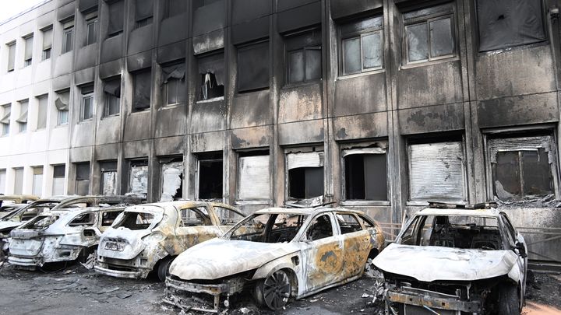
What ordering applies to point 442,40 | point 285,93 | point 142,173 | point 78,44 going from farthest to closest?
point 78,44 → point 142,173 → point 285,93 → point 442,40

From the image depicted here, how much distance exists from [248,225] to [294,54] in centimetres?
693

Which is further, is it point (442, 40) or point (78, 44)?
point (78, 44)

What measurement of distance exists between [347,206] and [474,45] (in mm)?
5284

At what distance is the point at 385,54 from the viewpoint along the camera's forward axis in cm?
1077

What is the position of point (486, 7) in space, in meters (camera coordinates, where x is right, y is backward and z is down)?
(5.22, -9.83, -3.81)

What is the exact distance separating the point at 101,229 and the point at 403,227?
23.0 ft

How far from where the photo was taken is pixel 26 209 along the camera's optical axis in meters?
11.0

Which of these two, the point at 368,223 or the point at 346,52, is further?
the point at 346,52

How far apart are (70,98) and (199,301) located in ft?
54.3

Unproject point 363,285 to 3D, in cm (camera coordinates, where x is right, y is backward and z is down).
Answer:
(153, -716, 236)

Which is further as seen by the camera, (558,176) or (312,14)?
(312,14)

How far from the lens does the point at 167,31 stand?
15516mm

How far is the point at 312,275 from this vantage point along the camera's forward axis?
245 inches

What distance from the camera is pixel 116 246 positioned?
296 inches

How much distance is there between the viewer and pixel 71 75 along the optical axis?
18812mm

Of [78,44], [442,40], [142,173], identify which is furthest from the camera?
[78,44]

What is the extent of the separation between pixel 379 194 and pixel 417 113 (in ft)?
7.96

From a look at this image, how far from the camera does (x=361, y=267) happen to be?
729cm

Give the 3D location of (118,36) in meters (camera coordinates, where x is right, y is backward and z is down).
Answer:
(-7.17, -17.19, -5.39)

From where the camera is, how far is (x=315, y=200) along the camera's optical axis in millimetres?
11500

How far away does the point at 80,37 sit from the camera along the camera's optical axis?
1886 cm

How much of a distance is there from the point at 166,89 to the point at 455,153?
11.2m
